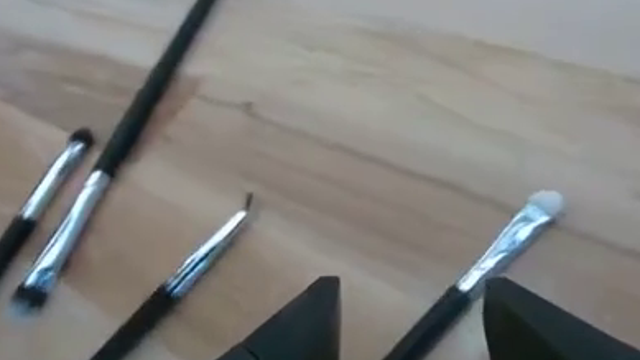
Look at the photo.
**Work out how far the spot at (410, 337) is from the camera's viewpoint. In m, please. Leave out the unit.**
0.128

**Work out how far the spot at (339, 2) is from the camera's viewpoint. In m, please. Leave out the unit.**
0.200

**Work out how far the spot at (436, 176) is from the camera's viewpoint. In m, please. Leave out the unit.**
0.151

**Work out how far the spot at (588, 226) is from the camera's viewpoint. In m, please. Leave out the unit.**
0.131

**Work out how far the spot at (627, 176) is from the camera's viewpoint. In m, please. Leave out the unit.**
0.135

